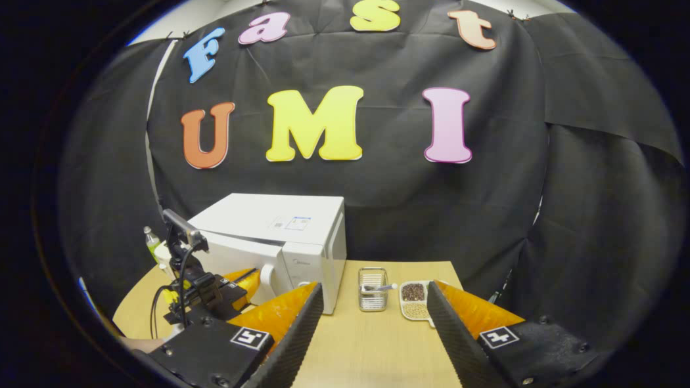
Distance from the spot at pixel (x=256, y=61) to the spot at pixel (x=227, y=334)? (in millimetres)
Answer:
941
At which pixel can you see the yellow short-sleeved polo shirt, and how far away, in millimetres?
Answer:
Not found
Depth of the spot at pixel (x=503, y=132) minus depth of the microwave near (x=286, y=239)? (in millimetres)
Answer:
160
